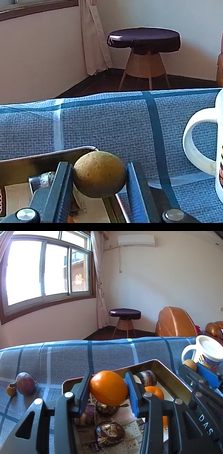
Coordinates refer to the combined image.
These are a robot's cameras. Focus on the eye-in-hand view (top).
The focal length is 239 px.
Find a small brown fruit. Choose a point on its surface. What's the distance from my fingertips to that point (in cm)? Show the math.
Where the fingertips would meet: pixel (99, 173), depth: about 12.9 cm
Small brown fruit: pixel (100, 179), depth: about 11.1 cm
Ahead = object depth - fingertip depth = 11.1 - 12.9 = -1.8 cm
Right of the fingertips: about 0.0 cm
Down from the fingertips: about -0.2 cm
Straight-line distance = sqrt(ahead^2 + right^2 + down^2) = sqrt((-1.8)^2 + 0.0^2 + (-0.2)^2) = 1.8 cm
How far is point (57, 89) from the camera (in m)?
2.07
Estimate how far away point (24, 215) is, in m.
0.08
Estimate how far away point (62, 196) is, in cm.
9.3
